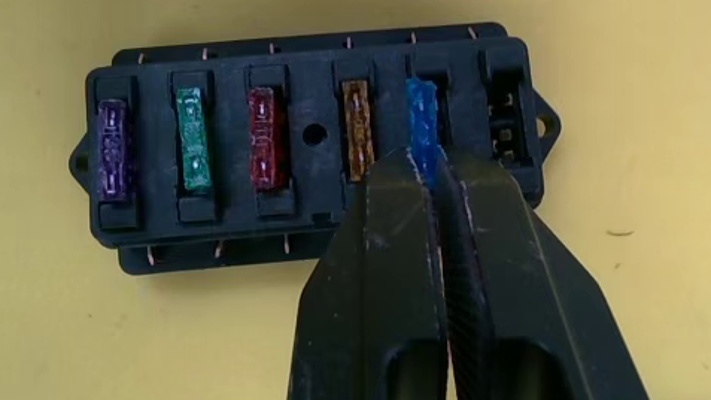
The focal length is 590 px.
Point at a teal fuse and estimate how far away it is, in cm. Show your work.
Pixel: (197, 172)
Edge pixels: (187, 89), (198, 191)
Size in pixels = sqrt((198 - 187)^2 + (191 - 89)^2) = 103 px
Physical size: about 2.1 cm
Distance from the camera = focal length * physical size / size in pixels = 590 * 2.1 / 103 = 12.0 cm
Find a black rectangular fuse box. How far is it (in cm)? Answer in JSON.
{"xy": [167, 218], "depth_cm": 11.7}
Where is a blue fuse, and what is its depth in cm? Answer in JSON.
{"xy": [422, 91], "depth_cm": 10.9}
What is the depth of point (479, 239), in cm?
6.9
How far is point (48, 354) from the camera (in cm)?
13.2
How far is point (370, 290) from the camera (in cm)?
6.3
